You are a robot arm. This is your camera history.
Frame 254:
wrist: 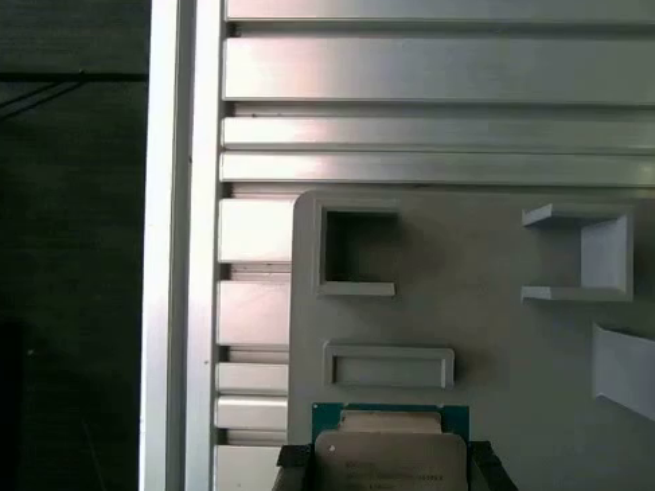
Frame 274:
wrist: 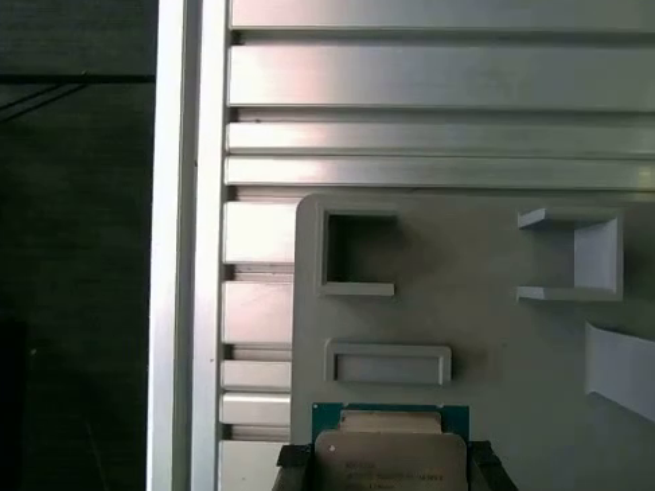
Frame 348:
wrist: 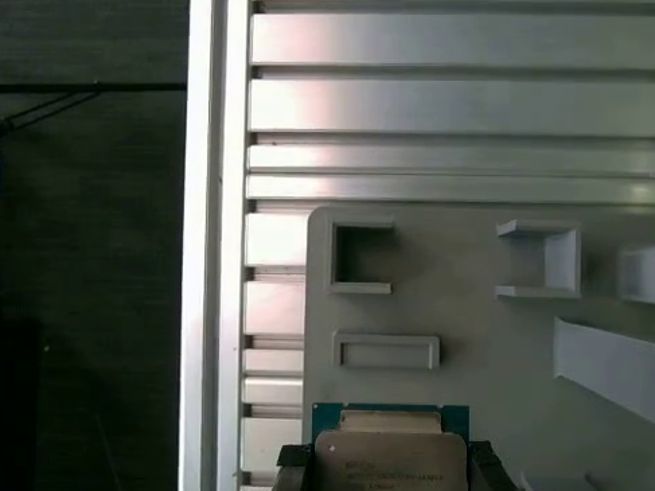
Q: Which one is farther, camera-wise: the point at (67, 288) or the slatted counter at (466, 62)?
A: point at (67, 288)
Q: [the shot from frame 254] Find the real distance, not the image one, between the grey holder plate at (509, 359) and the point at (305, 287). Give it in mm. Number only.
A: 100
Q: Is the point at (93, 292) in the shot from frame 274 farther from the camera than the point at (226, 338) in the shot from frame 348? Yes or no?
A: yes
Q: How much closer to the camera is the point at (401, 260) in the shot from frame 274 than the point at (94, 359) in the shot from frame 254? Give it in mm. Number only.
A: 880
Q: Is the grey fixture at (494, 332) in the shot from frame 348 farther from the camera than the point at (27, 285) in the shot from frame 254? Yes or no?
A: no
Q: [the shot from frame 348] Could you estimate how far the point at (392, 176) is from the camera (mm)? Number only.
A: 313
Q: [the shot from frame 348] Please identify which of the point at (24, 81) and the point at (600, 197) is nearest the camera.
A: point at (600, 197)
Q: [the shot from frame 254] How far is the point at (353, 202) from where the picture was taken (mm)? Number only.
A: 216
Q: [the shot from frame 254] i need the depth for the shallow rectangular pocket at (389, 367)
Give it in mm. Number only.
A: 238
